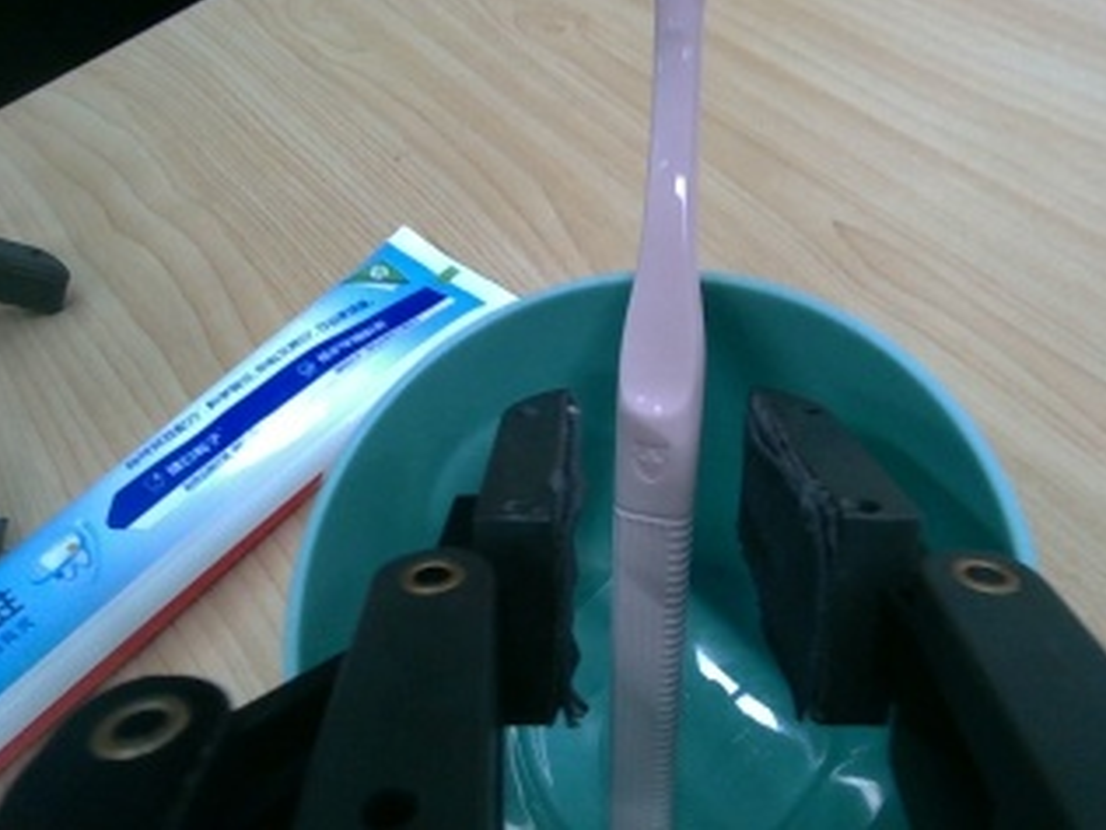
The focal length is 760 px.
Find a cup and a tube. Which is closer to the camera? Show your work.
Cup: at (904, 446), depth: about 10.3 cm
Tube: at (236, 464), depth: about 19.6 cm
Comparison: 10.3 < 19.6
Closer to the camera: cup
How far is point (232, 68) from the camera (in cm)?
33.8
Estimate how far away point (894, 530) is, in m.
0.071
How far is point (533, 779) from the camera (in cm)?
16.7
